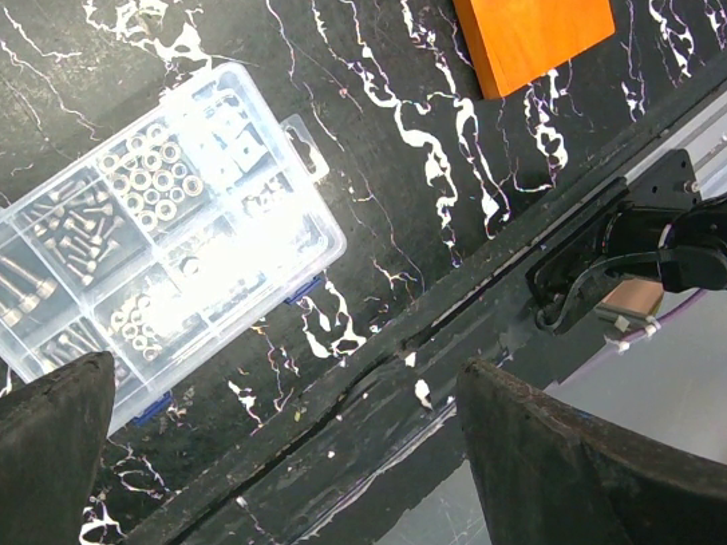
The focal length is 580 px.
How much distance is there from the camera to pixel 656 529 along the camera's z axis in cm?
7.2

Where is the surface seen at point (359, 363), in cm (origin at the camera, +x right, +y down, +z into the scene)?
(-0.4, 7.0, 44.6)

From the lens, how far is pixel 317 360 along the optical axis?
1.402ft

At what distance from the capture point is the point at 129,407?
0.322 metres

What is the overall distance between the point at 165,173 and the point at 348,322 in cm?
17.7

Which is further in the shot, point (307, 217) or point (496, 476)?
point (307, 217)

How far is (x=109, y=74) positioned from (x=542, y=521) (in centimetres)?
32.9

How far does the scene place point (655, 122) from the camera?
552mm

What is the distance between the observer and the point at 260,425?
41.3cm

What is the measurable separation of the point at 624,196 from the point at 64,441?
522mm

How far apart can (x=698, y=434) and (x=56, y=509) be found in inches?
28.16

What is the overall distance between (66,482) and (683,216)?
18.17 inches

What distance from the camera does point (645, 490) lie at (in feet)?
0.243

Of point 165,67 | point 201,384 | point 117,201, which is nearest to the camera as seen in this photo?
point 117,201

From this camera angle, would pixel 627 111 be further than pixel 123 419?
Yes

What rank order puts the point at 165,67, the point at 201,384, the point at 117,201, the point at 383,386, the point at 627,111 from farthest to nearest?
the point at 627,111 > the point at 383,386 > the point at 201,384 > the point at 165,67 > the point at 117,201

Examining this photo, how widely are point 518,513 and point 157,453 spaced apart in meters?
0.327

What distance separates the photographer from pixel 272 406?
1.362ft

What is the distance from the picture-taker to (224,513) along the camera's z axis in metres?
0.413

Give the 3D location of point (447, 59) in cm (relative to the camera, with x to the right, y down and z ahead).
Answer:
(6.0, -15.4, 43.7)

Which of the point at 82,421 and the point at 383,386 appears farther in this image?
the point at 383,386

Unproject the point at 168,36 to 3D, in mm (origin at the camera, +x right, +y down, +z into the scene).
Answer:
(-117, -142, 341)

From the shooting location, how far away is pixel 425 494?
0.494 m
